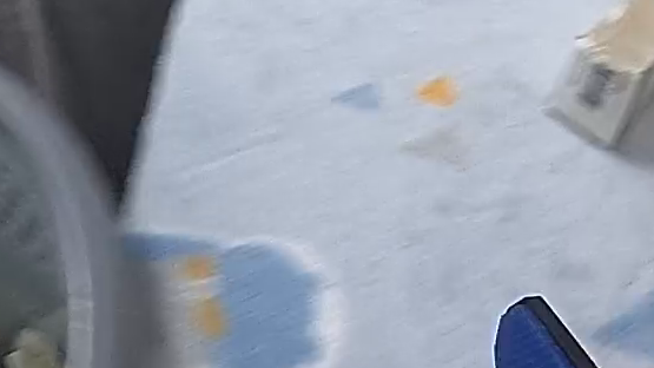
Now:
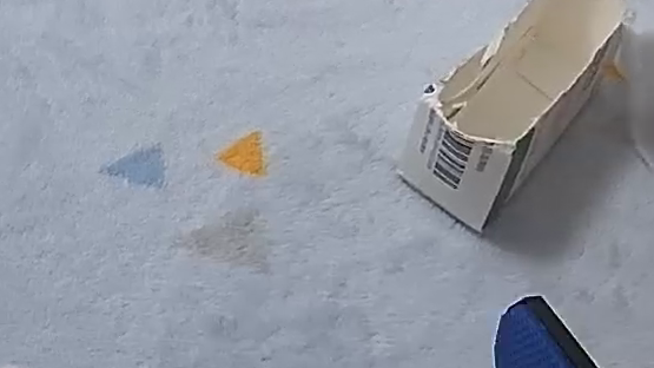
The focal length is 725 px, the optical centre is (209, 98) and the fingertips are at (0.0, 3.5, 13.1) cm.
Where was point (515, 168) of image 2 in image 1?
[637, 95]
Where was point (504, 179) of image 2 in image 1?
[628, 108]
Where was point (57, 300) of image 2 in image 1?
[312, 188]
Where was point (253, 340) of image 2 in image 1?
[465, 216]
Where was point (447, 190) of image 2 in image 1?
[588, 114]
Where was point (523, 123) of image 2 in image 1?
[645, 61]
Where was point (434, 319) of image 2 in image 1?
[586, 203]
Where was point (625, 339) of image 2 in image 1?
out of view
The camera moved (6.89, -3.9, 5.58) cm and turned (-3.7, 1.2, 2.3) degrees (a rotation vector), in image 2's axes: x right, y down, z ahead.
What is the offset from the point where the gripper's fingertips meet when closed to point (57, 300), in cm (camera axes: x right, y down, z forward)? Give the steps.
In image 1: (312, 188)
Lens distortion: small
With the camera's turn undone = (312, 188) rotated by (3.7, -1.2, -2.3) degrees = (299, 137)
Shift in x = 299 - 57 = 242 px
Pixels from centre = 299 - 209 = 90 px
Depth = (focal length × move right - pixels from centre × move ahead) / shift = (725 × 6.89 - 90 × 5.58) / 242 = (4995.25 - 502.2) / 242 = 4493.05 / 242 = 18.6 cm
Right of the camera ≈ -4.1 cm
Down from the camera ≈ 5.4 cm
From the fingertips = (right, down, depth) - fingertips = (-4.1, 5.4, 18.6) - (0.0, 3.5, 13.1) = (-4.1, 1.9, 5.5) cm
Would the fingertips close on that exact spot? no
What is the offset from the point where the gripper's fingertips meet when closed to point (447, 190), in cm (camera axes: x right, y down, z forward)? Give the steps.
In image 1: (588, 114)
Lens distortion: large, but it has little effect on this depth
With the camera's turn undone = (588, 114) rotated by (3.7, -1.2, -2.3) degrees = (569, 52)
Shift in y = 52 - 190 = -138 px
Pixels from centre = 52 - 98 = -46 px
Depth = (focal length × move down - pixels from centre × move ahead) / shift = (725 × (-3.9) - (-46) × 5.58) / (-138) = (-2827.5 - (-256.68)) / (-138) = -2570.82 / (-138) = 18.6 cm
Right of the camera ≈ 6.4 cm
Down from the camera ≈ 2.5 cm
From the fingertips = (right, down, depth) - fingertips = (6.4, 2.5, 18.6) - (0.0, 3.5, 13.1) = (6.4, -1.0, 5.5) cm
Would the fingertips close on that exact spot? no
